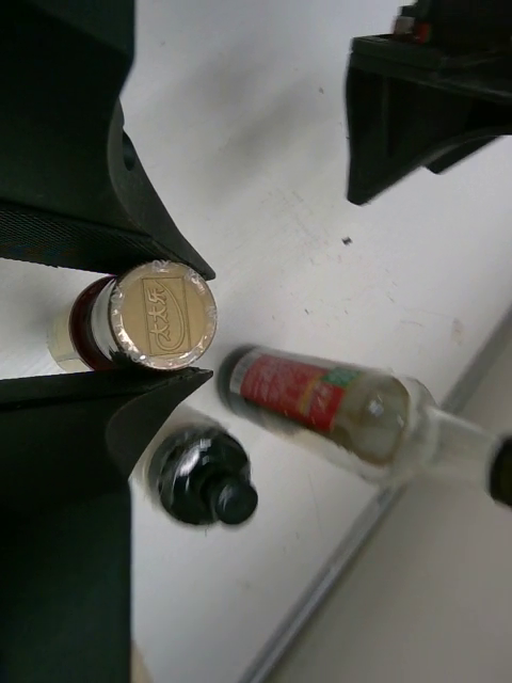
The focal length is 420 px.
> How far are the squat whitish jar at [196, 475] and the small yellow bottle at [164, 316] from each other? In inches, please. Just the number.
5.9
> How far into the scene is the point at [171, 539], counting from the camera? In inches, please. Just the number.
13.8
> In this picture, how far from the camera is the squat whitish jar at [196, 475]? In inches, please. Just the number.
9.0
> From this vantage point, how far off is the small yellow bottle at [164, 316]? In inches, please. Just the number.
4.0
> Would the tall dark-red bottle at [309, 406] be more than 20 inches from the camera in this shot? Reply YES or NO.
NO
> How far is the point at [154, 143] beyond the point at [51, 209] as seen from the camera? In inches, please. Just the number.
9.7
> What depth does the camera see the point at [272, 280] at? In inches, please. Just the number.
14.9
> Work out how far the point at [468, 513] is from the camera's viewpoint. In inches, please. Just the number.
18.0
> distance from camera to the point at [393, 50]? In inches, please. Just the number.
7.0
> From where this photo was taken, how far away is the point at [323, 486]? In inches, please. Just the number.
17.0
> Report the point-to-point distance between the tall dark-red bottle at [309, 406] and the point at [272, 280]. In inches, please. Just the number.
6.4
